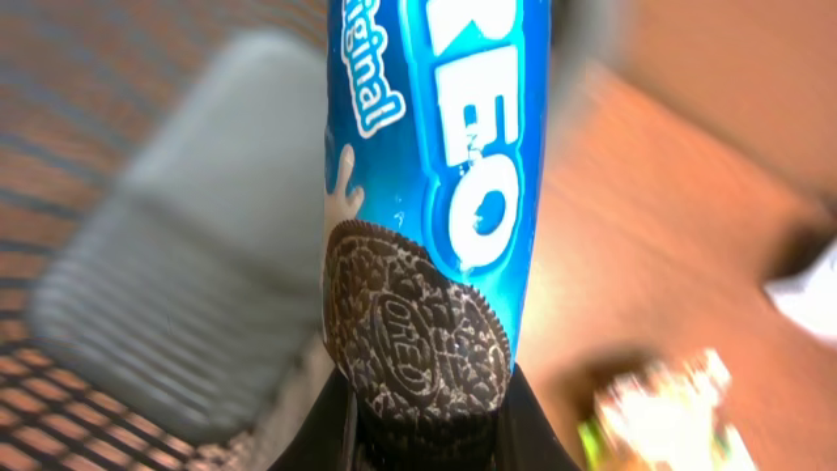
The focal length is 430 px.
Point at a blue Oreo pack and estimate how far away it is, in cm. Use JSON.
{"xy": [440, 60], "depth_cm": 6.8}
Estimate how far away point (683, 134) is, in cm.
51.7
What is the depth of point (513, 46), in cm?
7.0
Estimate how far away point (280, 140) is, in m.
0.414
